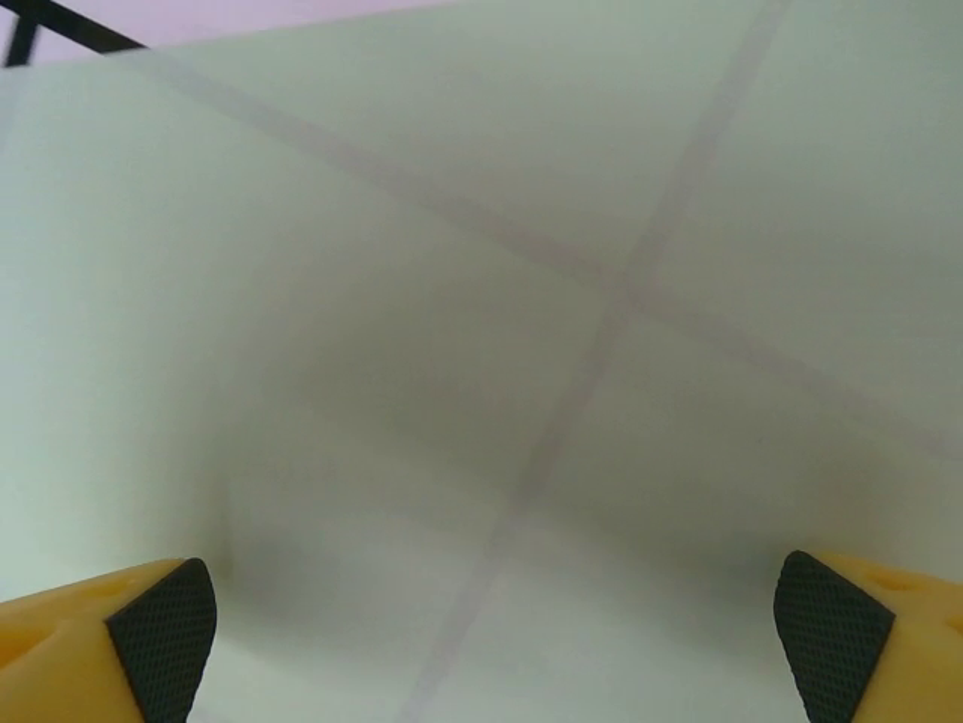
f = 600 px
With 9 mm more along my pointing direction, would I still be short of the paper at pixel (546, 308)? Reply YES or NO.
YES
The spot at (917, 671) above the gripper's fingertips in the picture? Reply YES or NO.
NO
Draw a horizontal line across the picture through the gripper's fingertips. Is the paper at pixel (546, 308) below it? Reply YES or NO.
NO
